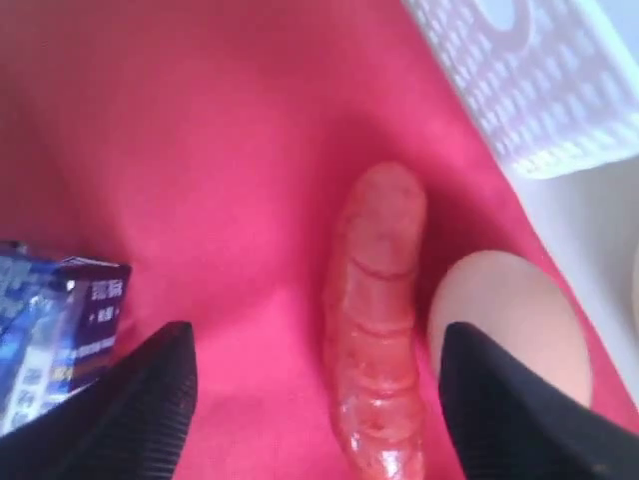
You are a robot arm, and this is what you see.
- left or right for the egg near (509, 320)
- right
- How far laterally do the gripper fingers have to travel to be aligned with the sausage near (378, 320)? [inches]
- right 0.6 in
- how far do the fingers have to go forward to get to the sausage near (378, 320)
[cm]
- 2.2 cm
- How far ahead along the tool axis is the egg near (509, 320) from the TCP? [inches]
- 0.4 in
